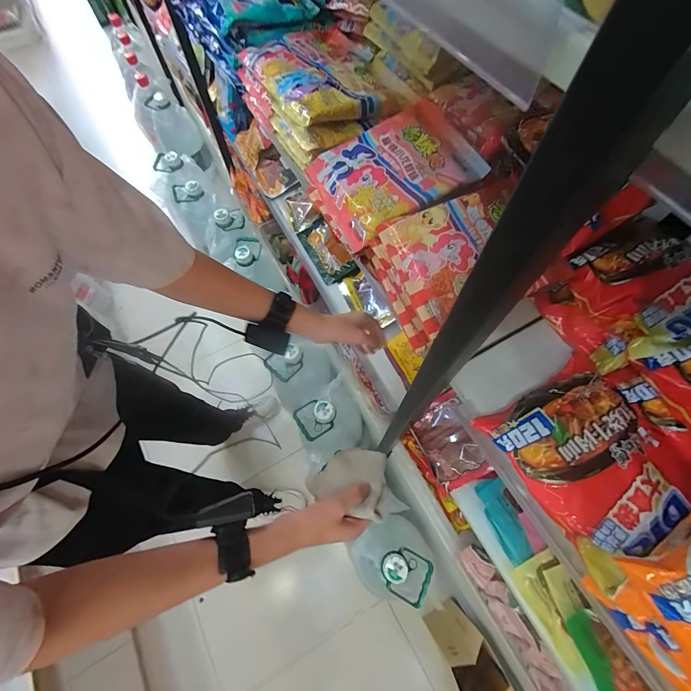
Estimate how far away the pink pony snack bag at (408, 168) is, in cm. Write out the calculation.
Edge pixels: (322, 213), (458, 132)
True size ≈ 18.7 cm
Size in the image = √((458 - 322)² + (213 - 132)²) = 158 px
Focal length ≈ 330 px
Distance from the camera = focal length × true size / size in the image = 330 × 18.7 / 158 = 39.1 cm
